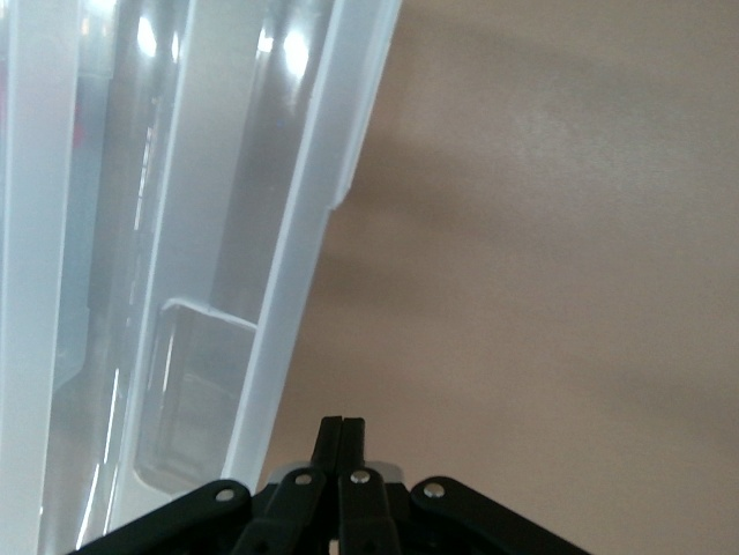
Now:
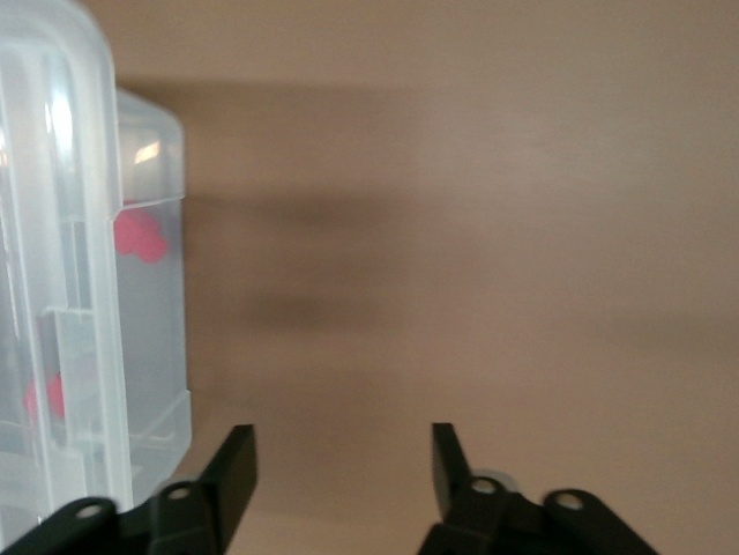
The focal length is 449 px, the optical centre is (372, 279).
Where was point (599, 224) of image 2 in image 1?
[603, 228]
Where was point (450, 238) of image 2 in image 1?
[419, 202]
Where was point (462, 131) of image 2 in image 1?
[463, 70]
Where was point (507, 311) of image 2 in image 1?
[466, 306]
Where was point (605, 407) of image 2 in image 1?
[552, 443]
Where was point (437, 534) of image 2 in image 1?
on the gripper
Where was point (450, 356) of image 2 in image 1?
[389, 342]
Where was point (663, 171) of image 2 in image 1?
[701, 180]
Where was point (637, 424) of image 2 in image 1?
[584, 471]
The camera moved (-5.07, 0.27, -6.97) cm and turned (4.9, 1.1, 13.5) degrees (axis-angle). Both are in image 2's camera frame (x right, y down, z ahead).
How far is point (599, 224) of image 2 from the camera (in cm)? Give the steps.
In image 1: (603, 228)
Lens distortion: small
Without the rotation = (603, 228) rotated by (-4.9, -1.1, -13.5) degrees = (576, 216)
Shift in x = 576 − 599 = -23 px
Pixels from centre = 576 − 372 = 204 px
Depth = (focal length × move right − pixels from centre × move ahead) / shift = (449 × (-5.07) − 204 × (-6.97)) / (-23) = (-2276.43 − (-1421.88)) / (-23) = -854.55 / (-23) = 37.2 cm
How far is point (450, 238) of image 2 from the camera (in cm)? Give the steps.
In image 1: (419, 202)
Lens distortion: small
Without the rotation = (419, 202) rotated by (-4.9, -1.1, -13.5) degrees = (395, 233)
Shift in x = 395 − 450 = -55 px
Pixels from centre = 395 − 372 = 23 px
Depth = (focal length × move right − pixels from centre × move ahead) / shift = (449 × (-5.07) − 23 × (-6.97)) / (-55) = (-2276.43 − (-160.31)) / (-55) = -2116.12 / (-55) = 38.5 cm
